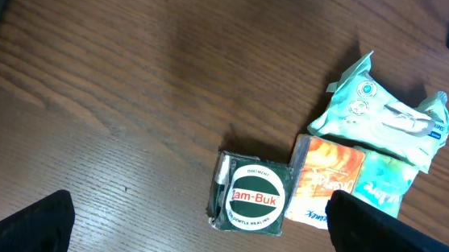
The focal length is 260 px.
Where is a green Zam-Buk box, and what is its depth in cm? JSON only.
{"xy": [252, 189], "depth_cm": 21.4}
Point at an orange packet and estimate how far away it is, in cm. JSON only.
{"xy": [329, 175], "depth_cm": 22.0}
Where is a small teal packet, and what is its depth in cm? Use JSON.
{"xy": [386, 174], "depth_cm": 21.9}
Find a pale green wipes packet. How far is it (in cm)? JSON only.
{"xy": [367, 117], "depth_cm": 21.2}
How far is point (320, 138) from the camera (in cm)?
23.4
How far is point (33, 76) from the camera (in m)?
0.224
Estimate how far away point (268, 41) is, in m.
0.240
